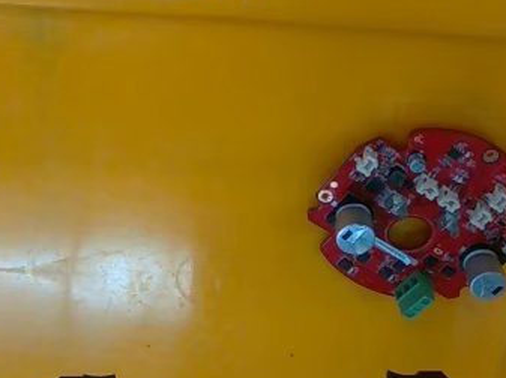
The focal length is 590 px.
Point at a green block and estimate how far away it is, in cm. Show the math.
Location: (416, 294)
Opposite edges: (401, 308), (430, 278)
Size in the image = √((430 - 401)² + (308 - 278)²) = 42 px
True size ≈ 1.9 cm
Depth = focal length × true size / size in the image = 590 × 1.9 / 42 = 26.7 cm
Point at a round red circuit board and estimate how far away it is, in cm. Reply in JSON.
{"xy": [461, 191], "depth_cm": 24.4}
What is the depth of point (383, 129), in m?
0.246
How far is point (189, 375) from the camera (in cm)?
29.4
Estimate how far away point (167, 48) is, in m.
0.230
